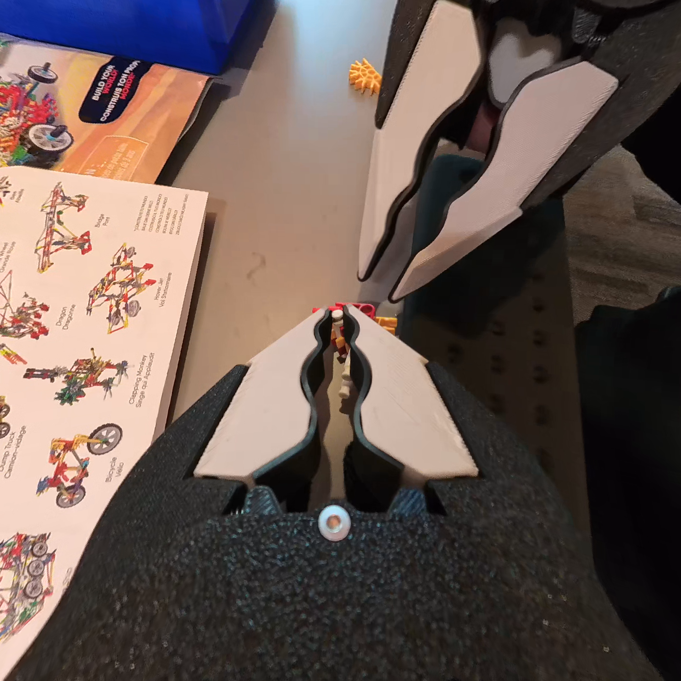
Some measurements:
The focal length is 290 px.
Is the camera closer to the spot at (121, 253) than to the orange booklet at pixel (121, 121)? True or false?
True
